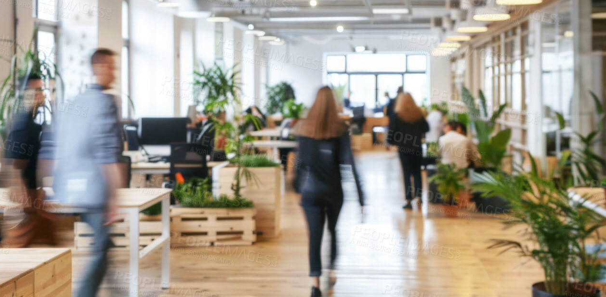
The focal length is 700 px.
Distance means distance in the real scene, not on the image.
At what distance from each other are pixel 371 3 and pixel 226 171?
5.77 metres

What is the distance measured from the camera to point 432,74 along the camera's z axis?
24205 millimetres

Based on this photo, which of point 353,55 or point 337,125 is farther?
point 353,55

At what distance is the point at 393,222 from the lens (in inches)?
310

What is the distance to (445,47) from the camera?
15.6 metres

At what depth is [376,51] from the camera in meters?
23.9

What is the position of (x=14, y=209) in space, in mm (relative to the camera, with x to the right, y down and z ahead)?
(-1588, 335, 3782)

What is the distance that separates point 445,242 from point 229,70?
2.80m

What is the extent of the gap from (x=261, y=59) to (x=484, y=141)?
15.0 metres

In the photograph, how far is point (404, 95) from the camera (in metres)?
8.87

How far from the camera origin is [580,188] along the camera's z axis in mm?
4662

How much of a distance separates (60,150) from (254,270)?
2381 millimetres

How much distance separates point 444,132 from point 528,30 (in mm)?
3890

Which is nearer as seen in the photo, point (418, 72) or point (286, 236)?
point (286, 236)

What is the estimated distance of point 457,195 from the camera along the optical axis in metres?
8.65

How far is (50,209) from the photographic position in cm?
371

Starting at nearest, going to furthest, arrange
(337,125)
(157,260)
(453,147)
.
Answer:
(337,125)
(157,260)
(453,147)

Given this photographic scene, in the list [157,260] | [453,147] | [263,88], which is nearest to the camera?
[157,260]

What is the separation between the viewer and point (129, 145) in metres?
8.73

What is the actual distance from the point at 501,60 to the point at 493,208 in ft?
23.2

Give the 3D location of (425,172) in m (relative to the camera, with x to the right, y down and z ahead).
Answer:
(2.29, 0.45, 13.36)

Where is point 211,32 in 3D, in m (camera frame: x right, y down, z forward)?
(-2.27, -2.87, 17.32)

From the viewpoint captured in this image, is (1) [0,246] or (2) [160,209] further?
(2) [160,209]
